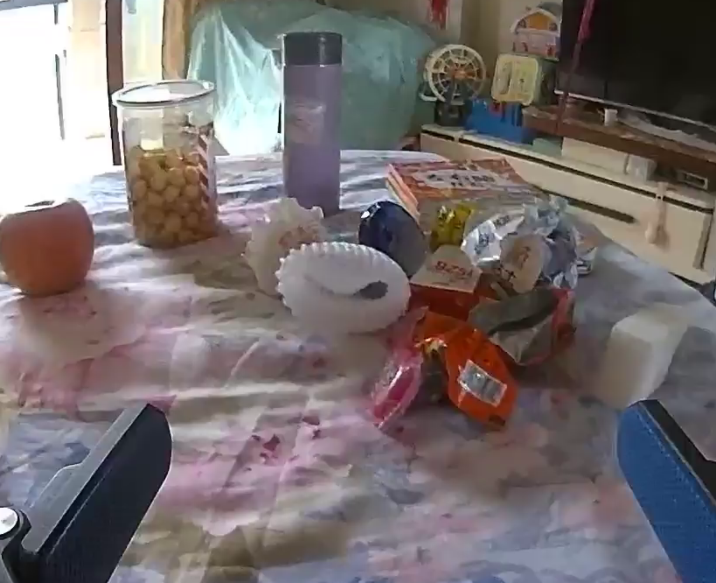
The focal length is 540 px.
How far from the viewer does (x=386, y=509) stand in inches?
8.02

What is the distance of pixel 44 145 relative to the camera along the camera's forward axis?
266.2 centimetres

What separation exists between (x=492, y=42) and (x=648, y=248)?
3.501ft

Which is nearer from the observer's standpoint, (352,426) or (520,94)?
(352,426)

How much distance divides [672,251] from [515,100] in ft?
2.46

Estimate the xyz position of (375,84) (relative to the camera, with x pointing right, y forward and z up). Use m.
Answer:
(0.055, 1.785, 0.716)

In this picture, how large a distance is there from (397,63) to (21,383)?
182.0 centimetres

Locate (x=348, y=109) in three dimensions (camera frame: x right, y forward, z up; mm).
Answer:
(-37, 1740, 604)

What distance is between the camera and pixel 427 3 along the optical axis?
1.96m

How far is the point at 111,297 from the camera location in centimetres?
35.0

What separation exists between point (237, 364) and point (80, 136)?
277.4 centimetres

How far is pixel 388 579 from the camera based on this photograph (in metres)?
0.17

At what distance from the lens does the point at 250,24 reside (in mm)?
1896

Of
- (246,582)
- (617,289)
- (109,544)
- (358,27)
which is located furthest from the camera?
(358,27)

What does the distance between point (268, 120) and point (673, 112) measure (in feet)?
4.36

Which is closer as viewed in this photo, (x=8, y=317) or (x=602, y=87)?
(x=8, y=317)

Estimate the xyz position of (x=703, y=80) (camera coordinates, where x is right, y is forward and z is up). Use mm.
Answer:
(1012, 1266, 608)

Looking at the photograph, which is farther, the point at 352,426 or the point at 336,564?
the point at 352,426

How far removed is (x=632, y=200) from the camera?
1.40 metres

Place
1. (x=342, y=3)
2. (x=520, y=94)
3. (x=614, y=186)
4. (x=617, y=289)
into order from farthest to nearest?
(x=342, y=3), (x=520, y=94), (x=614, y=186), (x=617, y=289)

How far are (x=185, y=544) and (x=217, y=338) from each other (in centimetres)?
14.5

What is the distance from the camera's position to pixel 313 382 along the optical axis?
11.01 inches

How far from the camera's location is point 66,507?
71 millimetres
